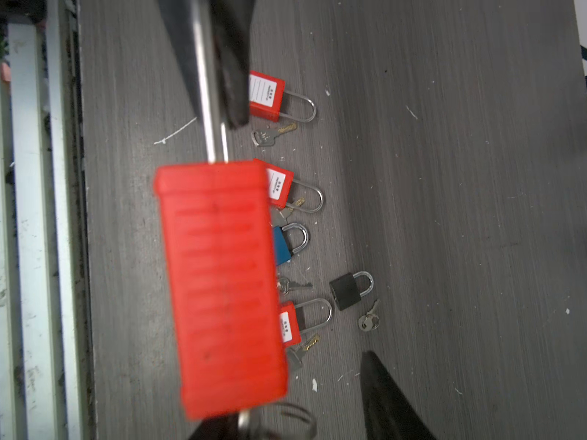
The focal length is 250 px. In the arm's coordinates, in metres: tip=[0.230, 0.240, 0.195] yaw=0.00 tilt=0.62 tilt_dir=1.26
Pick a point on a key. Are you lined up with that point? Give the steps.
Key: pixel (243, 420)
Where the gripper would land, going straight down: (274, 291)
Gap right in the picture: about -0.023 m
Gap up in the picture: about -0.002 m
Picture right, in the arm's axes = (cos(yaw), sin(yaw)) = (cos(0.00), sin(0.00)) = (1.000, 0.000)
Picture up, in the arm's axes = (-sin(yaw), cos(yaw)) = (0.000, 1.000)
Move = gap right * picture right + gap up * picture up = -0.023 * (1.000, 0.000) + (-0.002) * (0.000, 1.000) = (-0.023, -0.002) m
New position = tip + move = (0.230, 0.240) + (-0.023, -0.002) = (0.207, 0.238) m
Distance to move = sqrt((-0.023)^2 + (-0.002)^2) = 0.023 m
Lined up (within 0.02 m)? 0.023 >= 0.02, so no
